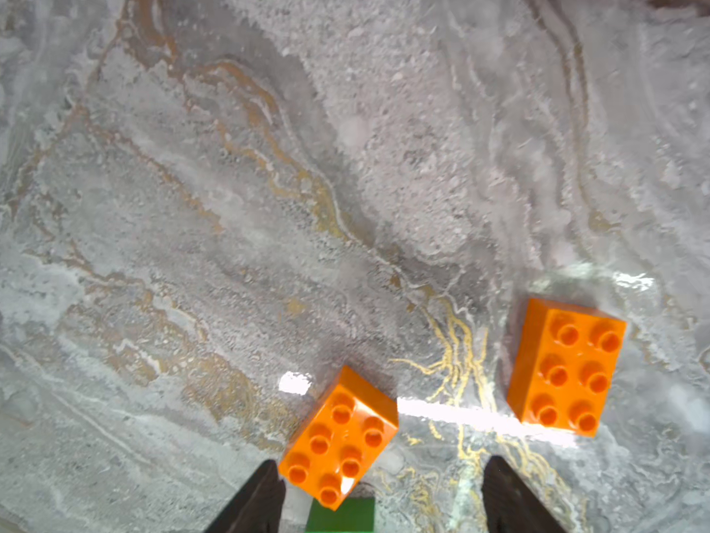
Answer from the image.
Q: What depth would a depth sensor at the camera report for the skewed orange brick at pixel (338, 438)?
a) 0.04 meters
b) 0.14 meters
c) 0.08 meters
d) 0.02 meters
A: b) 0.14 meters
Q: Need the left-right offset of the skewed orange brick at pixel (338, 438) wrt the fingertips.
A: Left: 0.02 meters.
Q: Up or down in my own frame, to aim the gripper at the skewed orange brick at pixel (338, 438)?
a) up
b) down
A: b) down
